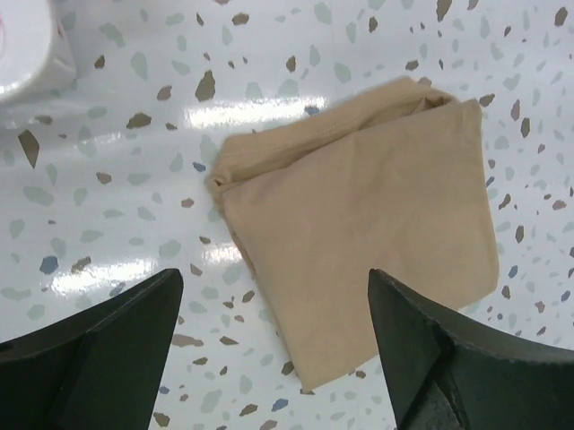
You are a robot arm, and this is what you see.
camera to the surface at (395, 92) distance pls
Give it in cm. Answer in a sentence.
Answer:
The surface at (395, 92) appears at a camera distance of 31.6 centimeters.
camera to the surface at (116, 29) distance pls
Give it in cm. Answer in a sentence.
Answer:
The surface at (116, 29) appears at a camera distance of 25.3 centimeters.
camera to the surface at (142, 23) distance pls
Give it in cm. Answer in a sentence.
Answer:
The surface at (142, 23) appears at a camera distance of 25.6 centimeters.
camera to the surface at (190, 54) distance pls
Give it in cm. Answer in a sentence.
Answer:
The surface at (190, 54) appears at a camera distance of 26.9 centimeters.
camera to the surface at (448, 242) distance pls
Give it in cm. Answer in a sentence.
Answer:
The surface at (448, 242) appears at a camera distance of 32.3 centimeters.
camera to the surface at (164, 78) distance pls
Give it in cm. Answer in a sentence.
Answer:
The surface at (164, 78) appears at a camera distance of 26.8 centimeters.
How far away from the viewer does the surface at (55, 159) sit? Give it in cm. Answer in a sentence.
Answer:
The camera is separated from the surface at (55, 159) by 25.9 centimeters.
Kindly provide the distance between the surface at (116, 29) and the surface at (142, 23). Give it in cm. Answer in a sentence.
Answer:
The direct distance between the surface at (116, 29) and the surface at (142, 23) works out to 1.9 centimeters.
